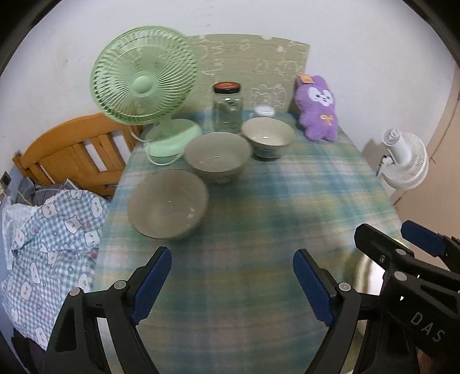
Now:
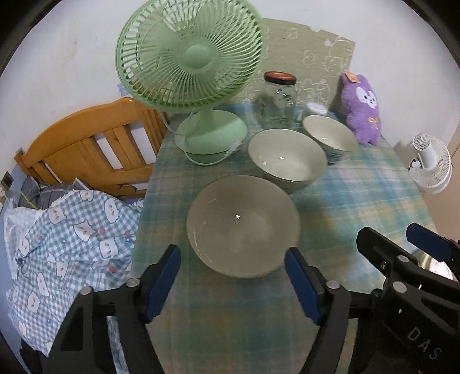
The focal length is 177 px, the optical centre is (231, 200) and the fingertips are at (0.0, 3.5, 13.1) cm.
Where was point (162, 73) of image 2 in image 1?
[121, 96]
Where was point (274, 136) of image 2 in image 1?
[208, 139]
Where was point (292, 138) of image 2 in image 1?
[224, 139]
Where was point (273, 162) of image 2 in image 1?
[209, 161]
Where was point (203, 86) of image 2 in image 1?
[152, 104]
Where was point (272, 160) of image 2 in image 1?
[207, 158]
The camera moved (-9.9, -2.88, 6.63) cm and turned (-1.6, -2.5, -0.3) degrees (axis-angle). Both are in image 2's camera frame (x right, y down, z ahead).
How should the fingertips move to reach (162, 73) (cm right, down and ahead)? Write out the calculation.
In image 1: (121, 96)
Lens distortion: too large to triangulate
Depth by eye ≈ 17.4 cm
Right of the camera ≈ -9.1 cm
Down from the camera ≈ -16.6 cm
From the fingertips = (right, down, depth) - fingertips = (-9.1, -16.6, 17.4) - (0.0, 3.5, 13.1) = (-9.1, -20.1, 4.3) cm
Is that point where the fingertips would close? no
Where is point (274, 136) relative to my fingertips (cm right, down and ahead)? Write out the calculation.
In image 1: (208, 139)
Lens distortion: too large to triangulate
Depth by eye ≈ 28.8 cm
Right of the camera ≈ 7.5 cm
Down from the camera ≈ -11.1 cm
From the fingertips = (right, down, depth) - fingertips = (7.5, -11.1, 28.8) - (0.0, 3.5, 13.1) = (7.5, -14.6, 15.7) cm
Is that point where the fingertips would close? no
